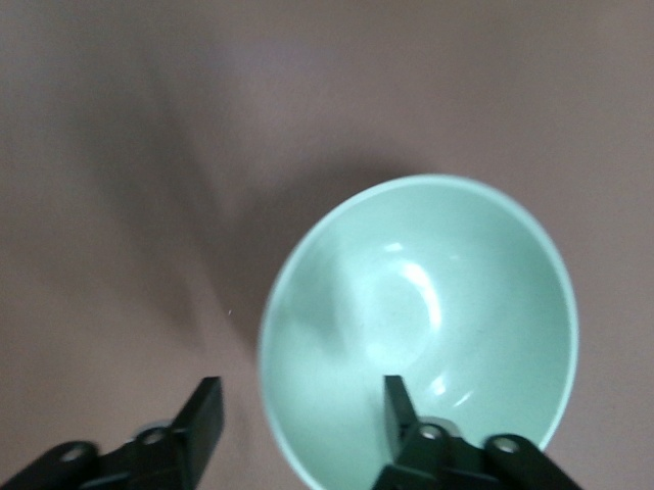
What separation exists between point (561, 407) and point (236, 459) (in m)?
0.152

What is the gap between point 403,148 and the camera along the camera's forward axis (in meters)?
0.209

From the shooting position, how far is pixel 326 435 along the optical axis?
0.176 meters

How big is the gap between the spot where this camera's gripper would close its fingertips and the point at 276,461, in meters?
0.065

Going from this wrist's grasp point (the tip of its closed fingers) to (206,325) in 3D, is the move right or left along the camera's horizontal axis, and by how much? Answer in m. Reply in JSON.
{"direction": "left", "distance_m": 0.050}

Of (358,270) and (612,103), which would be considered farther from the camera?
(612,103)

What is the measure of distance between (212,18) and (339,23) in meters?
0.065

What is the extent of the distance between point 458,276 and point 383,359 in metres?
0.057

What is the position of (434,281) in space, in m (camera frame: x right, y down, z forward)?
(0.053, 0.018, 0.201)

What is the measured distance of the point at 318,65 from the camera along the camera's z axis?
0.671 feet

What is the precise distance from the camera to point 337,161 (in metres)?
0.206

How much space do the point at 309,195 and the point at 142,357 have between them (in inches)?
4.54

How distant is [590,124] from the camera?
222 mm

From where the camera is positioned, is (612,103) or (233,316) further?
(612,103)

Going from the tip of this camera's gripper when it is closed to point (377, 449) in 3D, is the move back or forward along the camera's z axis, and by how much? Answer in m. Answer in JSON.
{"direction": "forward", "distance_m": 0.021}

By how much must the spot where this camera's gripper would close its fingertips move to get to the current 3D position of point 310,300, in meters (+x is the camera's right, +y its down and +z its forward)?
(0.001, -0.034, 0.028)

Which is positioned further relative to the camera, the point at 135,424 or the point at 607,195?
the point at 607,195

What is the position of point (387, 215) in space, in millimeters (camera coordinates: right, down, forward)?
(26, -14, 178)

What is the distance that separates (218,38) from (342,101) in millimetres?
71

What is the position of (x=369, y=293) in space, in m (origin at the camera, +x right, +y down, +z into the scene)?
(0.020, 0.024, 0.200)

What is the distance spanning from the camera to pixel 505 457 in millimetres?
99

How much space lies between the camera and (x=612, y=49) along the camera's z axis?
223 mm

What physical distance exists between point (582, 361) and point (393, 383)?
142 mm

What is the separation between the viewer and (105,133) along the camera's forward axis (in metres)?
0.193

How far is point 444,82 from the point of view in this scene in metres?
0.211
